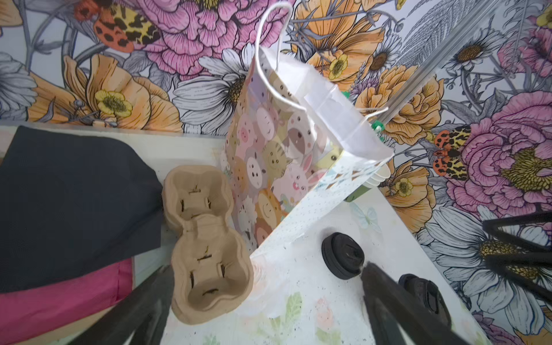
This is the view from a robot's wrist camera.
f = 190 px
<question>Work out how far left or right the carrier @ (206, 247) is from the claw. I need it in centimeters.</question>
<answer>Left by 9.2 cm</answer>
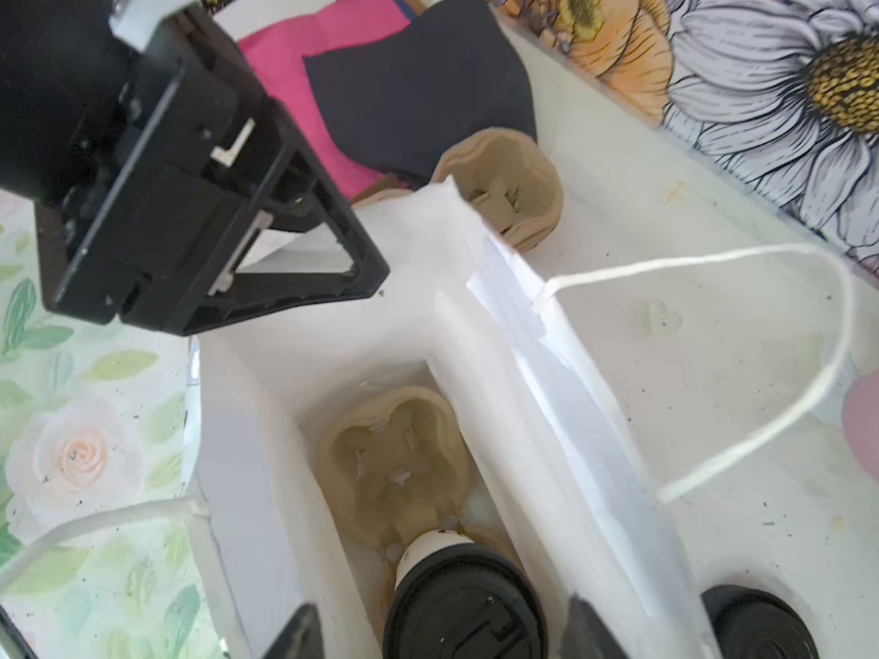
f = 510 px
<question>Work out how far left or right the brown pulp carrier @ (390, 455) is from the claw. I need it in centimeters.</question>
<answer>Left by 3.8 cm</answer>
